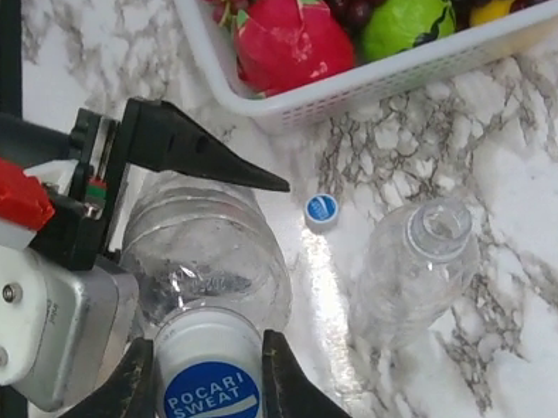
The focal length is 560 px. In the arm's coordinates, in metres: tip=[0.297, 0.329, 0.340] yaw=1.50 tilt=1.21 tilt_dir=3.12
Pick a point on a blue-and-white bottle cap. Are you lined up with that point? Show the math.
Blue-and-white bottle cap: at (210, 400)
Where the gripper would land if lowered straight down: (214, 347)
Offset right in the image ~ 0.001 m
Offset up in the image ~ -0.015 m
Image right, in the arm's axes = (cos(yaw), sin(yaw)) = (cos(1.50), sin(1.50)) = (0.071, 0.997)
Image up, in the arm's axes = (-sin(yaw), cos(yaw)) = (-0.997, 0.071)
Move = offset right * image right + offset up * image up = 0.001 * (0.071, 0.997) + (-0.015) * (-0.997, 0.071) = (0.015, 0.000) m
Target = tip + move = (0.297, 0.329) + (0.015, 0.000) = (0.312, 0.329) m
Distance to move = sqrt(0.015**2 + 0.000**2) = 0.015 m
Lined up (within 0.02 m)? 0.015 < 0.02, so yes
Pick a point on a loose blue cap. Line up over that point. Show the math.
Loose blue cap: at (320, 210)
Where the gripper would land if lowered straight down: (214, 347)
Offset right in the image ~ 0.040 m
Offset up in the image ~ 0.181 m
Image right, in the arm's axes = (cos(yaw), sin(yaw)) = (cos(1.50), sin(1.50)) = (0.071, 0.997)
Image up, in the arm's axes = (-sin(yaw), cos(yaw)) = (-0.997, 0.071)
Move = offset right * image right + offset up * image up = 0.040 * (0.071, 0.997) + 0.181 * (-0.997, 0.071) = (-0.178, 0.053) m
Target = tip + move = (0.297, 0.329) + (-0.178, 0.053) = (0.119, 0.382) m
Distance to move = sqrt((-0.178)**2 + 0.053**2) = 0.186 m
Lined up before moving (within 0.02 m)? 0.186 >= 0.02, so no
